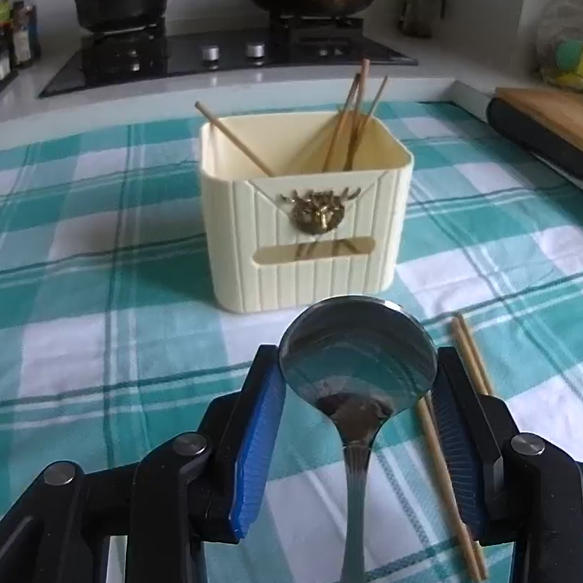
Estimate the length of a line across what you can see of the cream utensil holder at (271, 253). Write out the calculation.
Physical size ≈ 15.5 cm
Edge pixels: (203, 217), (406, 203)
Apparent size = √((406 - 203)² + (217 - 203)²) = 203 px
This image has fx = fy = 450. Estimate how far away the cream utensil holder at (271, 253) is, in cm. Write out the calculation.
Distance from the camera = focal length × physical size / apparent size = 450 × 15.5 / 203 = 34.4 cm
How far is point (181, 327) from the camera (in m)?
0.345
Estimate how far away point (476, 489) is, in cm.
6.8
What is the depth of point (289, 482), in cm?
25.0
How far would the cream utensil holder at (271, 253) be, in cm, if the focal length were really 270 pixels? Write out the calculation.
Distance from the camera = focal length × physical size / apparent size = 270 × 15.5 / 203 = 20.6 cm
